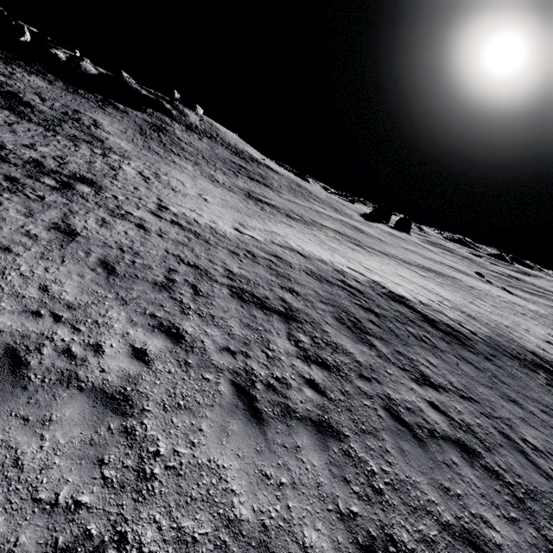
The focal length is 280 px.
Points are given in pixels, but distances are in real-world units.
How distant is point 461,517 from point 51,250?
1179 cm

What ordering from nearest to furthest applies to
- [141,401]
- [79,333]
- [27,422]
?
[27,422] → [141,401] → [79,333]

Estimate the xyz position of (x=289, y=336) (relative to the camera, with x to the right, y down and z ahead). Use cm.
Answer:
(39, 185, 852)

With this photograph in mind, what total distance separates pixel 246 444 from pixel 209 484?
918 mm

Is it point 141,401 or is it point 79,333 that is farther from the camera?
point 79,333

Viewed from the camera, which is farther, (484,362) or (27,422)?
(484,362)

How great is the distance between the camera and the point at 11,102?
2731cm

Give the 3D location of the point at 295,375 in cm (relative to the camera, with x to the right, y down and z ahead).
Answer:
(47, 252, 704)

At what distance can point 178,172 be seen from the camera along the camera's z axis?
98.6ft

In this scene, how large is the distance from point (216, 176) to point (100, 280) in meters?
32.8

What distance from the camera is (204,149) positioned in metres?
50.3

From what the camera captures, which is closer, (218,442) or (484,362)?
(218,442)

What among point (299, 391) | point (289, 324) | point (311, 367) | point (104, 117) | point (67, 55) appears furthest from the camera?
point (67, 55)

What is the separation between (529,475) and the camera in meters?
7.20

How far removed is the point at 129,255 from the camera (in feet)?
30.6

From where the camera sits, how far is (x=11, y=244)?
748cm

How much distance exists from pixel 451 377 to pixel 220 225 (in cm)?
1399

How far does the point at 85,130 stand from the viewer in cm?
2970

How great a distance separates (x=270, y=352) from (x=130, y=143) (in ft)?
117

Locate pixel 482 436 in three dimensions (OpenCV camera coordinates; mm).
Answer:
(5808, 4517, 7793)

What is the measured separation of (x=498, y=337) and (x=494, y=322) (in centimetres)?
344

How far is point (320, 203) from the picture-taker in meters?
60.0

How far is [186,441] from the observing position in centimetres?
459
